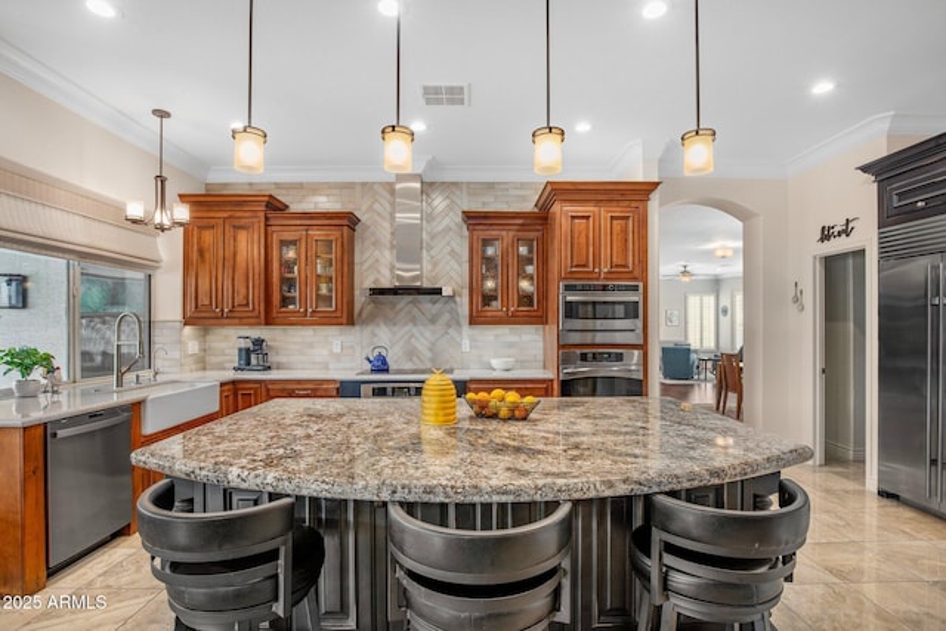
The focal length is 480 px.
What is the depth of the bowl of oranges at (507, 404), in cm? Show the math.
Endpoints: (465, 395), (539, 402)
True size ≈ 34.7 cm
Size in the image = √((539 - 465)² + (402 - 395)²) = 74 px
Distance = focal length · true size / size in the image = 480 · 34.7 / 74 = 225.1 cm
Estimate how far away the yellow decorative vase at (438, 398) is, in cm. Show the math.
Endpoints: (438, 370), (438, 426)
True size ≈ 24.8 cm
Size in the image = 426 - 370 = 56 px
Distance = focal length · true size / size in the image = 480 · 24.8 / 56 = 212.6 cm
